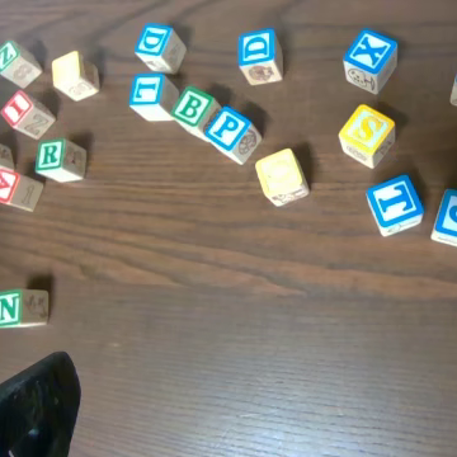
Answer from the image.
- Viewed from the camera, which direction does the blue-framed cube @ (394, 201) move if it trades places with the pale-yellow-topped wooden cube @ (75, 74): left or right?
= left
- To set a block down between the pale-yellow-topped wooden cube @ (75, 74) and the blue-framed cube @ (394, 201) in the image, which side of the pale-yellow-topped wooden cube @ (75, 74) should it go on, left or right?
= right
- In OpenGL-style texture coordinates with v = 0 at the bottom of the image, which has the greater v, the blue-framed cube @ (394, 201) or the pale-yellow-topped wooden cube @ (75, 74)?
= the pale-yellow-topped wooden cube
